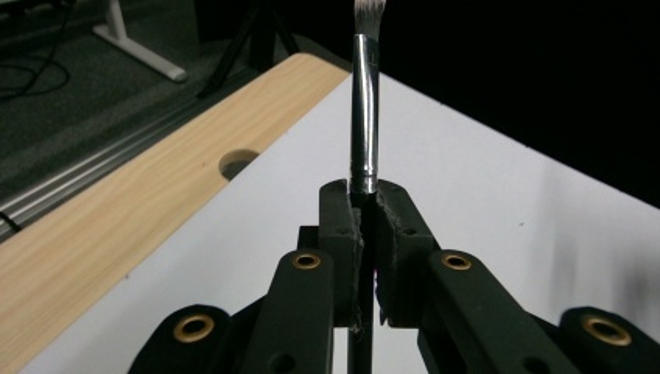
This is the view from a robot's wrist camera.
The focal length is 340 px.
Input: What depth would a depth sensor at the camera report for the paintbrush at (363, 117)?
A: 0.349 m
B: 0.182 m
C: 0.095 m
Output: C
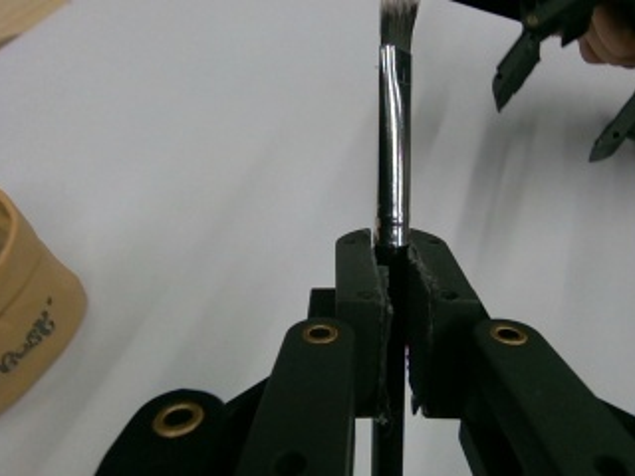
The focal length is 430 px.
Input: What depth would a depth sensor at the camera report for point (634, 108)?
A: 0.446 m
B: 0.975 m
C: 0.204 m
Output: C
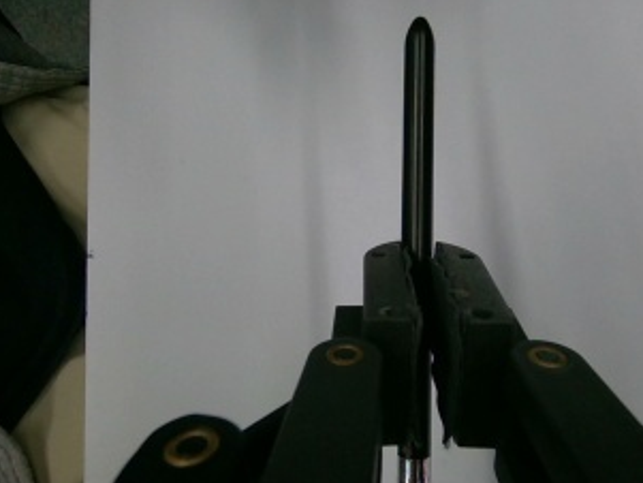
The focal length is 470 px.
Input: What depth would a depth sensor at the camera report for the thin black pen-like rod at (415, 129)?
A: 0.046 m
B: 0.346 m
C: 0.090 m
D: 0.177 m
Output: C
